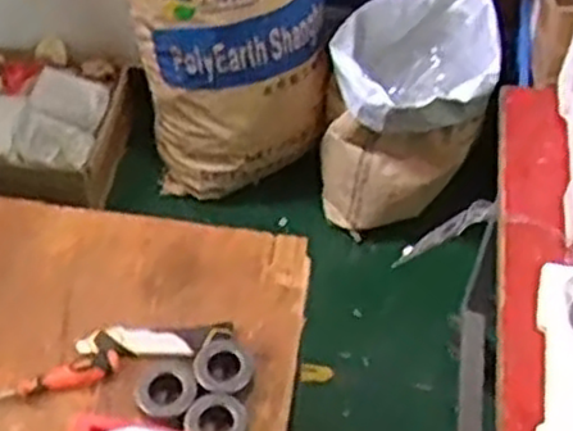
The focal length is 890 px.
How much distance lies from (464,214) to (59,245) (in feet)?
1.568

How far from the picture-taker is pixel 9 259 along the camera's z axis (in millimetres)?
1014

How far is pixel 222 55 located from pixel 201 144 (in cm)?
21.7

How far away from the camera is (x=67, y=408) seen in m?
0.924

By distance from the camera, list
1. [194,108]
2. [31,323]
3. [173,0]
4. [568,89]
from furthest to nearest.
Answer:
[194,108], [173,0], [568,89], [31,323]

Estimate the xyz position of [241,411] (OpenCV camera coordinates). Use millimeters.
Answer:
(-44, 194, 894)

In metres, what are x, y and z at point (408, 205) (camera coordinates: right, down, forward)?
(0.241, -0.019, 1.763)

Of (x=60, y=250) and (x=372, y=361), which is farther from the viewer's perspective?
(x=372, y=361)

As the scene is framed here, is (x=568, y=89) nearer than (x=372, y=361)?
Yes

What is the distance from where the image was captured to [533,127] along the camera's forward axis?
3.657ft

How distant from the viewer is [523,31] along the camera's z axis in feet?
5.377

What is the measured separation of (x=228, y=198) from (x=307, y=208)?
0.169 meters

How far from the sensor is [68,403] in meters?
0.931

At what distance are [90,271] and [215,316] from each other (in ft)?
0.495

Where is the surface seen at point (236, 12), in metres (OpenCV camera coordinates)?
(-0.088, -0.358, 1.572)

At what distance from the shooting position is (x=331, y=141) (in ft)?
5.825

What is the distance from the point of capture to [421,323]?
66.33 inches

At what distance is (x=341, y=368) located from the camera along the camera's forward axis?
5.452 feet

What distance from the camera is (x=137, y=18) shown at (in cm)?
161.5

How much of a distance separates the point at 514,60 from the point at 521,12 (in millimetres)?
178

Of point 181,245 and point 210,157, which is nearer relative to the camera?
point 181,245

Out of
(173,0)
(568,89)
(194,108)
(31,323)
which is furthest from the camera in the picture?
(194,108)

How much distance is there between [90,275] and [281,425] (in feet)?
0.918
